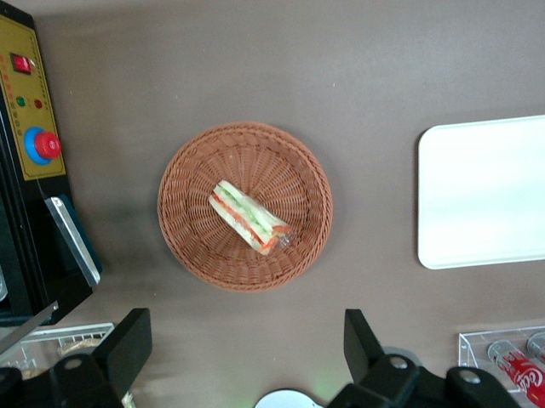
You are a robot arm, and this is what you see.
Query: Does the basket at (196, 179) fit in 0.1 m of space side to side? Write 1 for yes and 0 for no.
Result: 0
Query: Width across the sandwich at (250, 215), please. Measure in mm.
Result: 56 mm
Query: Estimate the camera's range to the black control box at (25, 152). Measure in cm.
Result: 47.7 cm
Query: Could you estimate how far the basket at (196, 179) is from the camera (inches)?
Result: 23.0 in
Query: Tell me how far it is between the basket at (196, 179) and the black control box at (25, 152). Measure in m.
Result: 0.250 m
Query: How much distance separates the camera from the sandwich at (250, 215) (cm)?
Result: 51.3 cm
